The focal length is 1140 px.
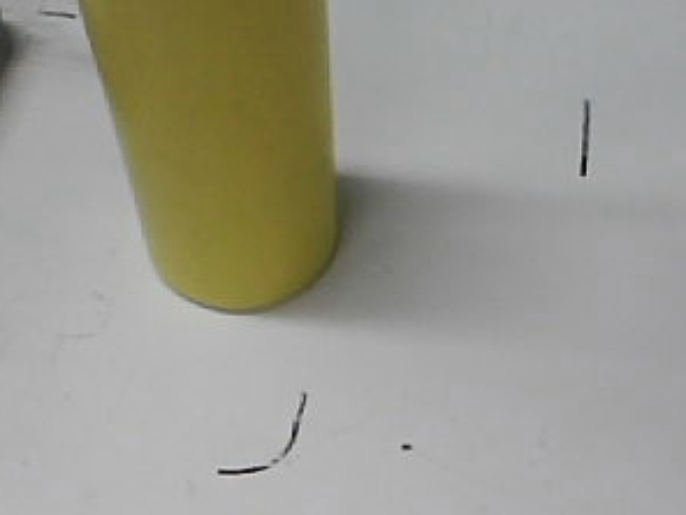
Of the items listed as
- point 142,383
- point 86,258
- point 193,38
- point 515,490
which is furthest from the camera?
point 86,258

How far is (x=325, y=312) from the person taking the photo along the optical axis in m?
0.378

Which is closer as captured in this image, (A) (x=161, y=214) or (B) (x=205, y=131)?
(B) (x=205, y=131)

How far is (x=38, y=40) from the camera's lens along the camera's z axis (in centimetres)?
45.5

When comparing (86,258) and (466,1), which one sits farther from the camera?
(466,1)

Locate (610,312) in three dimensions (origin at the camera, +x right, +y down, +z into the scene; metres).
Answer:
(0.090, 0.018, 0.376)

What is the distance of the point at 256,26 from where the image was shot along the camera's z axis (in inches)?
11.21

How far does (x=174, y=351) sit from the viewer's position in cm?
37.0

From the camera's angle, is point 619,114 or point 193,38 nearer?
point 193,38

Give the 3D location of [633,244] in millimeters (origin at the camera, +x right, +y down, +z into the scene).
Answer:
(102, -5, 392)

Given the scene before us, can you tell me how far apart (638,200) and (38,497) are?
0.224 meters

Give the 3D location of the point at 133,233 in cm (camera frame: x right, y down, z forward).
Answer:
(-7.1, -0.8, 39.9)

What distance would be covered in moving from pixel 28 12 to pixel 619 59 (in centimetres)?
23.2

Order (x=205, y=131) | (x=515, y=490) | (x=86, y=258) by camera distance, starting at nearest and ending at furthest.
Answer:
(x=205, y=131) → (x=515, y=490) → (x=86, y=258)

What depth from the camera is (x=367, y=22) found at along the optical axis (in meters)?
0.461

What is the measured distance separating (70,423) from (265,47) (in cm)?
13.6

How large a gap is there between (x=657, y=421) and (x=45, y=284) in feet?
0.667

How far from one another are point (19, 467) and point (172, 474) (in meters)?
0.045

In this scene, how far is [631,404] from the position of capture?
0.354 m

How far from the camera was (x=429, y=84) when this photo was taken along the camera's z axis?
44.0 centimetres

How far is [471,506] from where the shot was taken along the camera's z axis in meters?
0.335

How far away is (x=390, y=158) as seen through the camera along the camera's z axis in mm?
418

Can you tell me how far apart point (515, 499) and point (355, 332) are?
7.7cm
